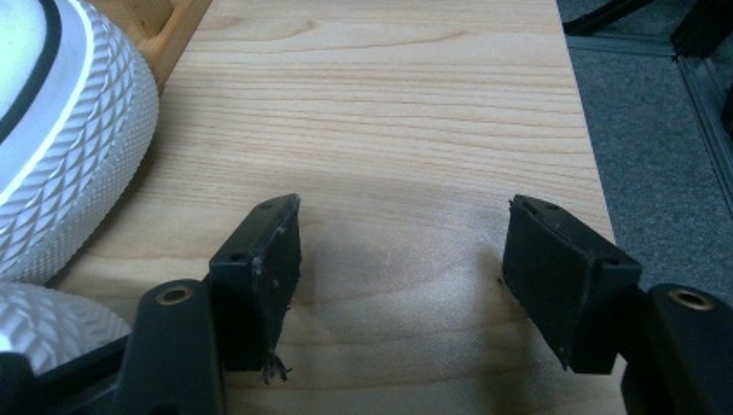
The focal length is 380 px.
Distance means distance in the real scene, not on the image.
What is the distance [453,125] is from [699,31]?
1.258 meters

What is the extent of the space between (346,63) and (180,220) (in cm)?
8.7

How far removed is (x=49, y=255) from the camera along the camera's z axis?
96 millimetres

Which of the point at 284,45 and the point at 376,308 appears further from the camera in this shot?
the point at 284,45

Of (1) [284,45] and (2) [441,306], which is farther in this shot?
(1) [284,45]

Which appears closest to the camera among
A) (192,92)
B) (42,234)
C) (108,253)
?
(42,234)

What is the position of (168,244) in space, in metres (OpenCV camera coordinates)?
(-0.059, 0.011, 0.112)

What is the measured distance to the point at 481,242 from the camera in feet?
0.368

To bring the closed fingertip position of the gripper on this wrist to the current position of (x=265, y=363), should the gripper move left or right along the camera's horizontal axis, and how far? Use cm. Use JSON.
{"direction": "left", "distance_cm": 2.8}

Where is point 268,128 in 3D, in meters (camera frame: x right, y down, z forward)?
(-0.035, -0.028, 0.134)

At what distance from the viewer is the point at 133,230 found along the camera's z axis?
0.375ft

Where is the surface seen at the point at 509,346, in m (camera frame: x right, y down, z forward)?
(0.037, 0.037, 0.098)

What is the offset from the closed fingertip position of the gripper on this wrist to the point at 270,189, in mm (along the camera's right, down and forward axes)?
(-40, -12, 9)

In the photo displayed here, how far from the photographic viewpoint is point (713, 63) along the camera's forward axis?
1.016 m

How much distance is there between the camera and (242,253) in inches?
2.69

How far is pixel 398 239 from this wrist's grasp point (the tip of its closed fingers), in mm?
3

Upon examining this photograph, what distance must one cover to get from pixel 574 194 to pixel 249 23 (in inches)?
5.81

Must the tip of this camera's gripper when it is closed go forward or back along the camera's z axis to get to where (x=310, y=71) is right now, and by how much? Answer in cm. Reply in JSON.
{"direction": "forward", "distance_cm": 3.6}

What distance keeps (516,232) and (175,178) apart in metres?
0.106

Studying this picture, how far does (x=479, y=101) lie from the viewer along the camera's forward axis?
14.0cm

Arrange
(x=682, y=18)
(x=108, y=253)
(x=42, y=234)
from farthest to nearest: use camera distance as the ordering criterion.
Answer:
1. (x=682, y=18)
2. (x=108, y=253)
3. (x=42, y=234)

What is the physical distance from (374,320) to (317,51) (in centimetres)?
11.1

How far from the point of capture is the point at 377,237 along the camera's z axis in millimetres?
113

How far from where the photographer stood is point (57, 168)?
0.088 meters

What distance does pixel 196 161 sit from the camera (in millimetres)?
127
